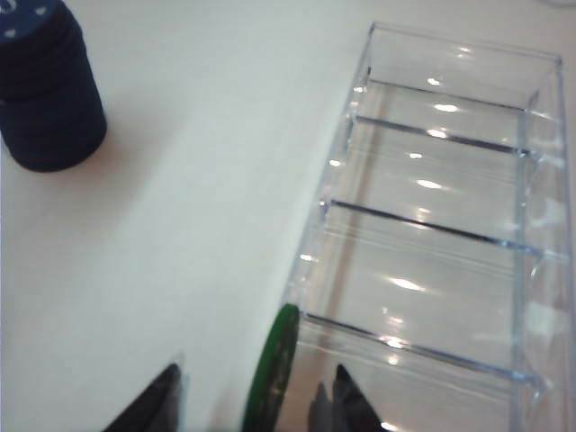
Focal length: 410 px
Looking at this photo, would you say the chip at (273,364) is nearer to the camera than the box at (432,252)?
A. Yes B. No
A
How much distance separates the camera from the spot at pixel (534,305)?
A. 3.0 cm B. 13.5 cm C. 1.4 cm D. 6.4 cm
B
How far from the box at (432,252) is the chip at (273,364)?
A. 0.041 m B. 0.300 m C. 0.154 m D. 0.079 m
D
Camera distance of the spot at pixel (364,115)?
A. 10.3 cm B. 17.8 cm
B
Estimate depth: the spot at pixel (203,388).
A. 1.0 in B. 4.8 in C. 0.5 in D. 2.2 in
B
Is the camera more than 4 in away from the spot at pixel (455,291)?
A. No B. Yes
B
